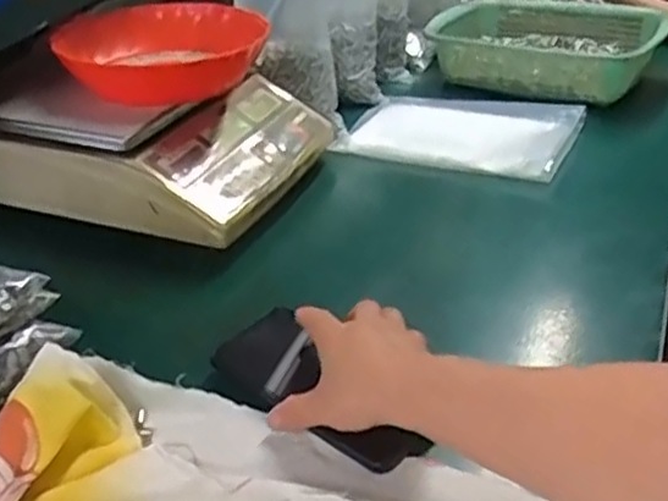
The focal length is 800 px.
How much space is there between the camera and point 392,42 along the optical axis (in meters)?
1.11

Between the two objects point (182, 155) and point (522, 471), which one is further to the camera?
point (182, 155)

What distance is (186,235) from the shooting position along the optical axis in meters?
0.70

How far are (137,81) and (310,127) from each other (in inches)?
7.74

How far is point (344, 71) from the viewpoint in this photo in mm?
1019

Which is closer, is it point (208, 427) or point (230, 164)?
point (208, 427)

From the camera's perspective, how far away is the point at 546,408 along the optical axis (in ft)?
1.20

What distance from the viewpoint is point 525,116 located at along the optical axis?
3.101 feet

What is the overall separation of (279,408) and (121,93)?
39.1 cm

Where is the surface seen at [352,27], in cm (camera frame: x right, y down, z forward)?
(2.3, -28.3, 101.6)

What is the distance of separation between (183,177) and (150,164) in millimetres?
31

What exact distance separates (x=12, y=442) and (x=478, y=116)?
66.5cm

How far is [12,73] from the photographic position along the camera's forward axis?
77.8 cm

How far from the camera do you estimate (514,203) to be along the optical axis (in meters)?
0.85

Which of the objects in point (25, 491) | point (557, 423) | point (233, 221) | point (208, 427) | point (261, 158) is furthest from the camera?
point (261, 158)

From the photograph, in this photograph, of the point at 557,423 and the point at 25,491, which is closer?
the point at 557,423

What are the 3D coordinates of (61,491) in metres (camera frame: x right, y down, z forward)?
(-0.161, 0.143, 0.471)

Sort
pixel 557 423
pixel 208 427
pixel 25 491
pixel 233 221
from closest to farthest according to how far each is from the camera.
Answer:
1. pixel 557 423
2. pixel 25 491
3. pixel 208 427
4. pixel 233 221

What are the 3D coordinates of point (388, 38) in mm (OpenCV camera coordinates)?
(75, -291, 1100)

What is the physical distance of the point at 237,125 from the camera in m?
0.81

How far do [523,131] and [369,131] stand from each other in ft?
0.58

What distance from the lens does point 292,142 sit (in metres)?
0.83

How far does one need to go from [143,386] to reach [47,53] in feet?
1.30
